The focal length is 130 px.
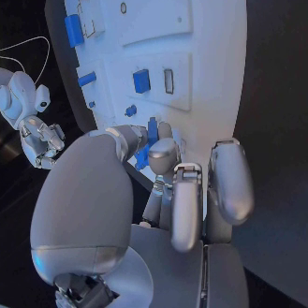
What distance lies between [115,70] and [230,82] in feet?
0.60

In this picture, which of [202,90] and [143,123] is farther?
[143,123]

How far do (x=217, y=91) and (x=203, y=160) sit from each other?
80 millimetres

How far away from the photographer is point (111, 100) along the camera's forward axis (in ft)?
0.86

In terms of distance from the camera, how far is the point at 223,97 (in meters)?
0.11

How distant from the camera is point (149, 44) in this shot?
5.37 inches

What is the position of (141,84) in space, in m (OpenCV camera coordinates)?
(-0.015, -0.069, 0.150)

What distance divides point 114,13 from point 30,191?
1.20 metres

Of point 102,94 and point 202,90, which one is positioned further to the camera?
point 102,94

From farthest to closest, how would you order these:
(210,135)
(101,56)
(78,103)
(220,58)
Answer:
(78,103), (101,56), (210,135), (220,58)

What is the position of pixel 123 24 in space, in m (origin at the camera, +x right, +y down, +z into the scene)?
(-0.037, -0.140, 0.135)

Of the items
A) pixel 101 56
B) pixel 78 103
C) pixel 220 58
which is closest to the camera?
pixel 220 58

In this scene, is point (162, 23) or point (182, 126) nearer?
point (162, 23)

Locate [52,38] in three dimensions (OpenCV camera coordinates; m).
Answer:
(-0.453, -0.442, 0.374)

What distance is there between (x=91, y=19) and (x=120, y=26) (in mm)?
66

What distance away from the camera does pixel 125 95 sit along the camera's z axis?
22.3 centimetres

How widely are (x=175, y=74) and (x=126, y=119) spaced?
154 mm

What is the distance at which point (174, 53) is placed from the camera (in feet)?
0.39

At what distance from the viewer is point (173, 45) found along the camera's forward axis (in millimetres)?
119

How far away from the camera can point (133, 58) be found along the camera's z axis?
158mm

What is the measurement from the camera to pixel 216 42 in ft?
0.30

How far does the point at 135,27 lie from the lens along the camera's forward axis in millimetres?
127

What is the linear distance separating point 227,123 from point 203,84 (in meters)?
0.04
